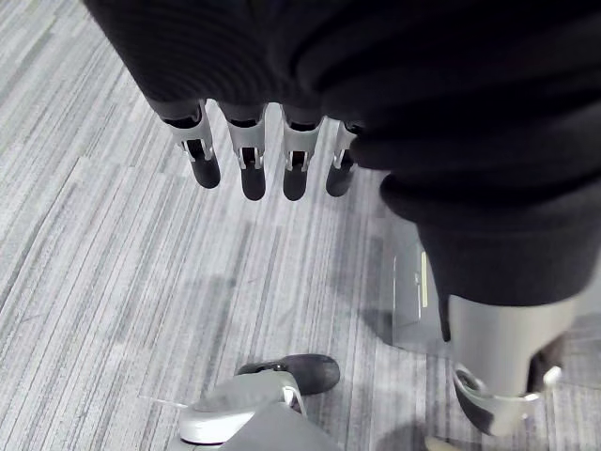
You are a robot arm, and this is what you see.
<question>Say the depth of the point at (520, 359).</question>
<answer>3.7 inches</answer>
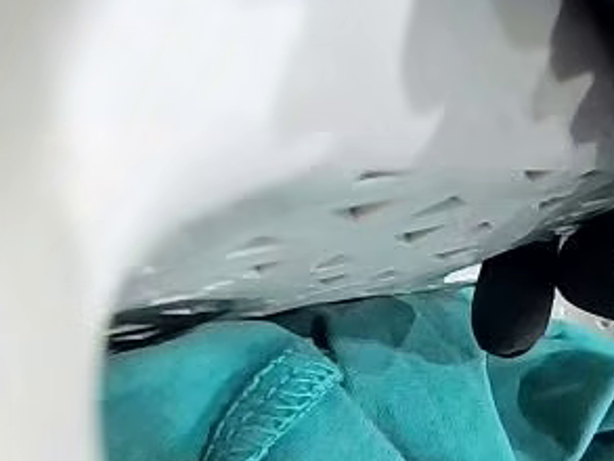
<question>Say the depth of the point at (445, 367).</question>
<answer>5.1 inches</answer>
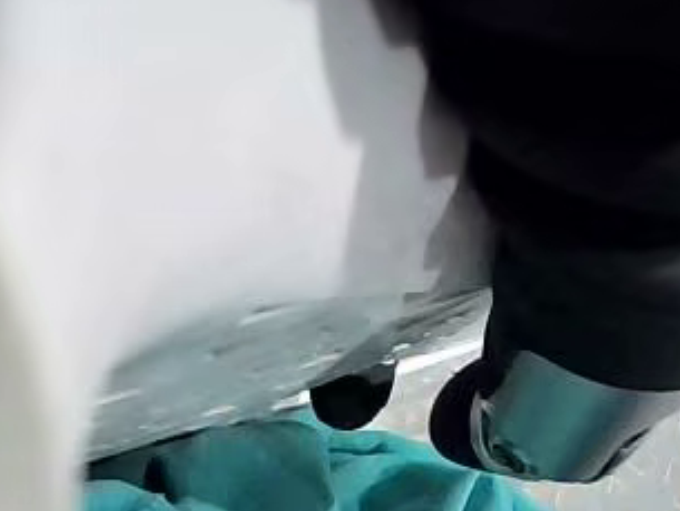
<question>Say the depth of the point at (195, 306).</question>
<answer>2.3 inches</answer>
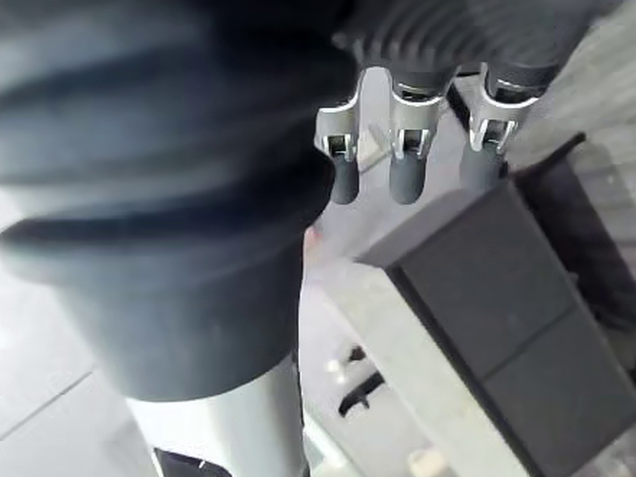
<question>Say the depth of the grey cabinet @ (499, 324).</question>
<answer>39.9 inches</answer>
